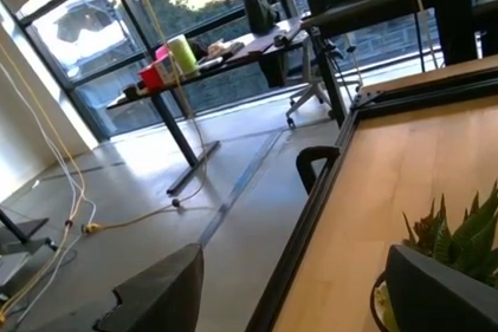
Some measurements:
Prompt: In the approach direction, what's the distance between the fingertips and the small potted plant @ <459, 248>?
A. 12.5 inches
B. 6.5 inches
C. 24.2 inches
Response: B. 6.5 inches

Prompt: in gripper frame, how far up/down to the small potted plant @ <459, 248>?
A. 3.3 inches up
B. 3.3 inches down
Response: B. 3.3 inches down

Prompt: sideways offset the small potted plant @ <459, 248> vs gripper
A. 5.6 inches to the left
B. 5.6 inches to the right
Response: B. 5.6 inches to the right

